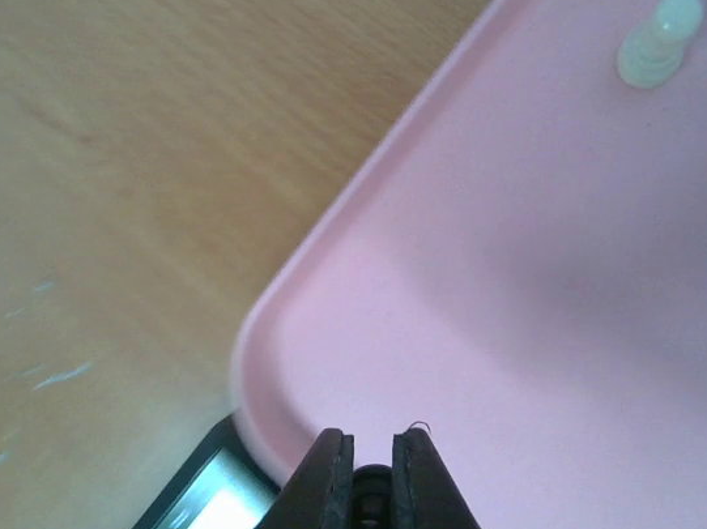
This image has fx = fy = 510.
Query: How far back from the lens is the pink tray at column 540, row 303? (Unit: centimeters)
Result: 14.0
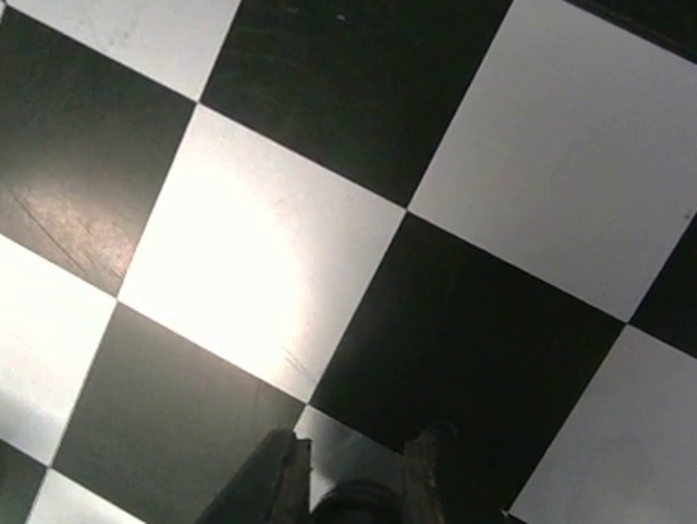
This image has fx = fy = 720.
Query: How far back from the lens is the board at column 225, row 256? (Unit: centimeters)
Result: 10.1
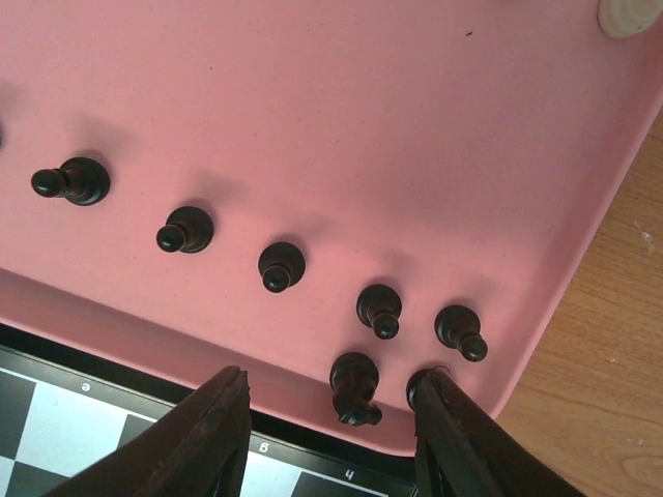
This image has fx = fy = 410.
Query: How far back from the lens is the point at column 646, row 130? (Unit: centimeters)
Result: 12.4
